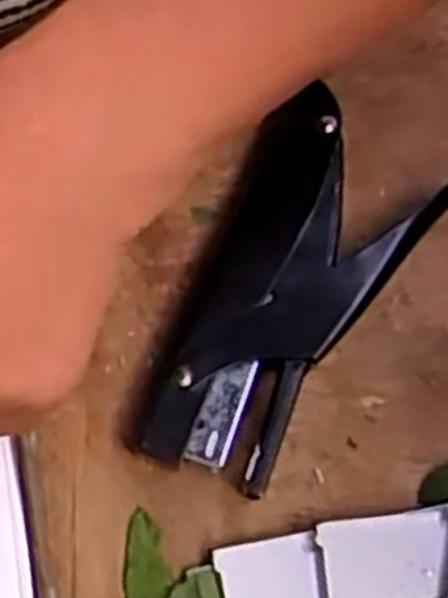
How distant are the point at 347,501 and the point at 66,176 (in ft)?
0.62

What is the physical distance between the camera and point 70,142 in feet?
0.83

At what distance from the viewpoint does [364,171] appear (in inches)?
16.55

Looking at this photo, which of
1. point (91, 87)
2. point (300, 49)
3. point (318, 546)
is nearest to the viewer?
point (91, 87)

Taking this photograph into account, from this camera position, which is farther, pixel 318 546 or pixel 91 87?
pixel 318 546

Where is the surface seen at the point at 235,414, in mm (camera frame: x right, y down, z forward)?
(4, 42, 375)

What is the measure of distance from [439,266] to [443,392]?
49 mm

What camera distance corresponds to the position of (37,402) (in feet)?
0.88

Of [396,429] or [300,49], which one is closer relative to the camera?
[300,49]

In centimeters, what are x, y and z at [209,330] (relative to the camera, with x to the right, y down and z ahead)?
(-0.5, 1.2, 38.4)

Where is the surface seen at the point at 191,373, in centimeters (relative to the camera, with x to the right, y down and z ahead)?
(-1.2, 2.7, 37.2)

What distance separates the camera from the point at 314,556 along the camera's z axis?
371 millimetres

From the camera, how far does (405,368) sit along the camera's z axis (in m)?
0.41

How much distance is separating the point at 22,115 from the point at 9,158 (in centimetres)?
1.1

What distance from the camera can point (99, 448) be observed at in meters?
0.39

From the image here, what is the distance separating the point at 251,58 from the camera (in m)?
0.27

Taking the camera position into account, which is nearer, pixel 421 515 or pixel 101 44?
pixel 101 44

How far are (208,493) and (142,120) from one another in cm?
17.4

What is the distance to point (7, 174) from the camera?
25.0 centimetres

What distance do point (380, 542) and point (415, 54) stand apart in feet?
0.65

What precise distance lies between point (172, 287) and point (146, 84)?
0.16m

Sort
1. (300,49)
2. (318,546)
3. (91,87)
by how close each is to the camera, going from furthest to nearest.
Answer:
(318,546) > (300,49) > (91,87)

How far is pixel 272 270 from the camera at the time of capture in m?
0.39
